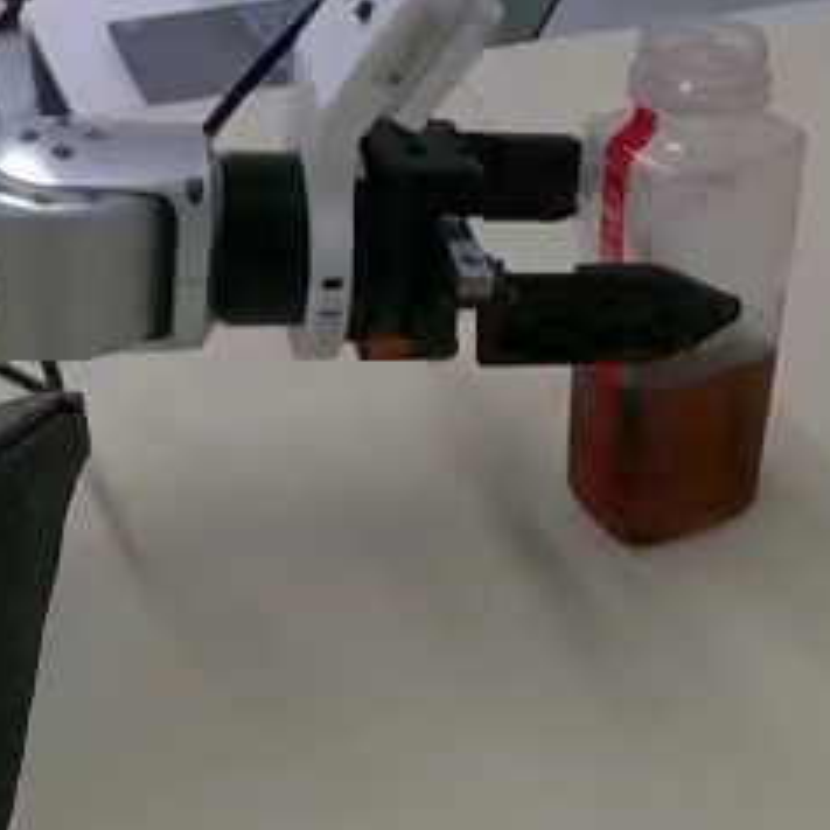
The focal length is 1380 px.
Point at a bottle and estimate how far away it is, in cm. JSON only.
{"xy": [688, 173], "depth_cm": 35.4}
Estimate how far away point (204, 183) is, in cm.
33.7
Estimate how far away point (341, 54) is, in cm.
32.8
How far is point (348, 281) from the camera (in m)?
0.349
